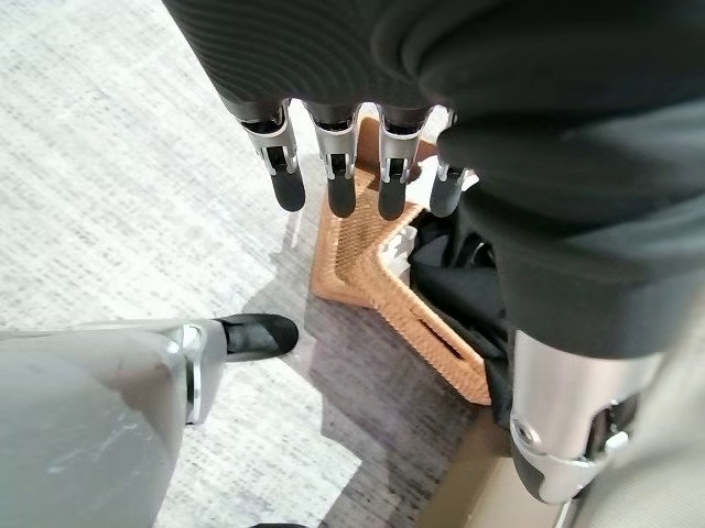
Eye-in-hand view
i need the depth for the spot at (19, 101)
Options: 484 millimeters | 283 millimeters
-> 484 millimeters
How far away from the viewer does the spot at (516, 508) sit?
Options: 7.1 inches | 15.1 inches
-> 15.1 inches
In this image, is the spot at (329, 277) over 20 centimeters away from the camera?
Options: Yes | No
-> Yes
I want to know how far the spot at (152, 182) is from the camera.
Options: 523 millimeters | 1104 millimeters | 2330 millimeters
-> 523 millimeters
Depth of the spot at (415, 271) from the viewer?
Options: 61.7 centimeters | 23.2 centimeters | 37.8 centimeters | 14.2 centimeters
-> 37.8 centimeters
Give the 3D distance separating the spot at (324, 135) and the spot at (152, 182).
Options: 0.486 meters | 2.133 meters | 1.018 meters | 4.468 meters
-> 0.486 meters
